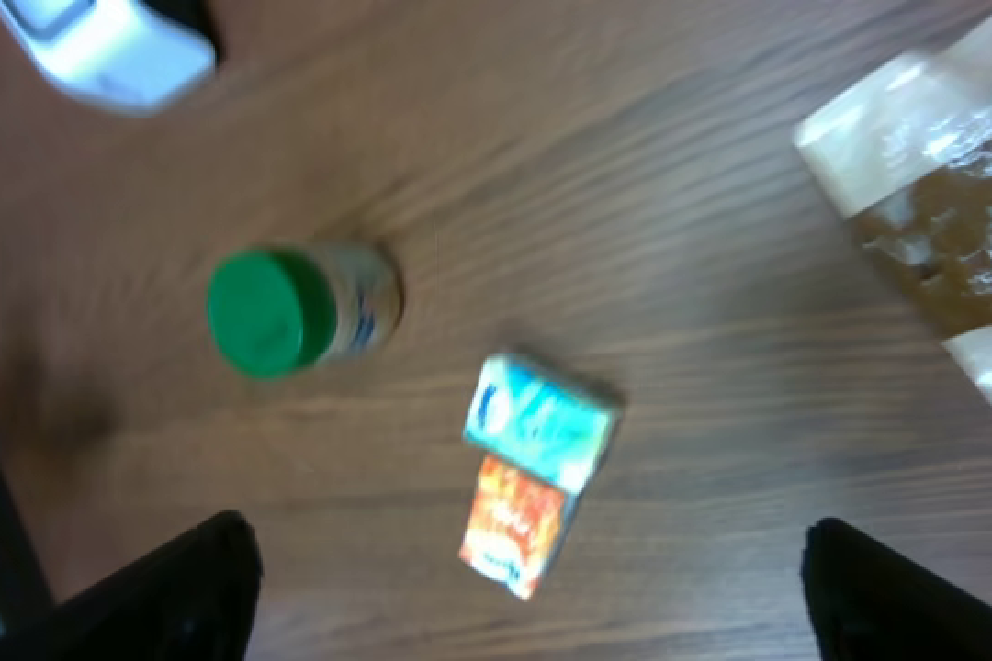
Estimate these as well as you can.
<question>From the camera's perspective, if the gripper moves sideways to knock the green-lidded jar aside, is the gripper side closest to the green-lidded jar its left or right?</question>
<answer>Left</answer>
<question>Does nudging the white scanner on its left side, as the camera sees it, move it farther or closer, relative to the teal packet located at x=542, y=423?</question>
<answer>Closer</answer>
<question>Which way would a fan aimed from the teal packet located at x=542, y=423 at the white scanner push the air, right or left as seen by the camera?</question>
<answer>Left</answer>
